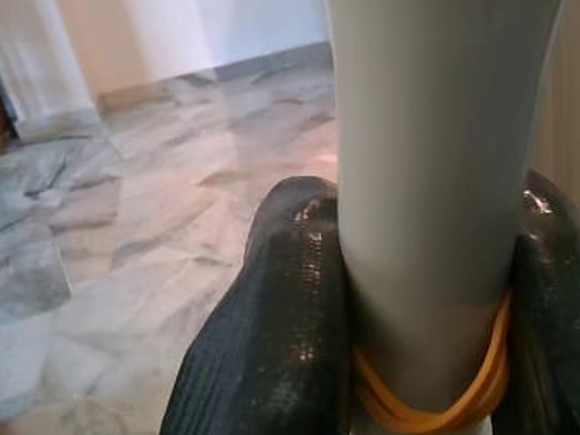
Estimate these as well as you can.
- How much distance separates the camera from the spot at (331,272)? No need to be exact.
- 7 cm
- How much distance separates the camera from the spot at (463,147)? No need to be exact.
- 6 cm
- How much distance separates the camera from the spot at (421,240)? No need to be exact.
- 6 cm
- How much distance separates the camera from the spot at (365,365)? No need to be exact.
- 7 cm
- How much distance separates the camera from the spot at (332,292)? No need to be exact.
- 7 cm
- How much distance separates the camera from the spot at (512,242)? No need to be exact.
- 7 cm
